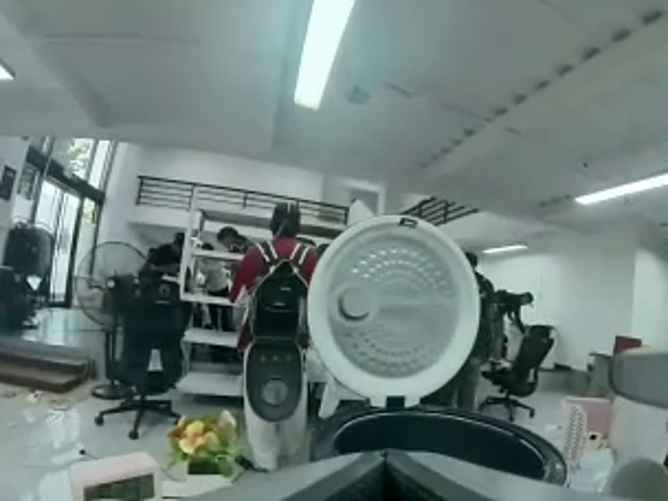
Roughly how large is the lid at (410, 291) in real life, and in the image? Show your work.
Physical size: about 26.9 cm
Opposite edges: (330, 372), (456, 246)
Apparent size = sqrt((456 - 330)^2 + (372 - 246)^2) = 178 px
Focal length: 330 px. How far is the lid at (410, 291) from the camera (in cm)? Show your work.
Depth = focal length * physical size / apparent size = 330 * 26.9 / 178 = 49.9 cm
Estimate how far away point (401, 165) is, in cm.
406.7
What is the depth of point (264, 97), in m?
2.643
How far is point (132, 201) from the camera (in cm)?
404.3
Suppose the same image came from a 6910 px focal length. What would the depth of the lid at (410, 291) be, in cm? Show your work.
Depth = focal length * physical size / apparent size = 6910 * 26.9 / 178 = 1044.3 cm
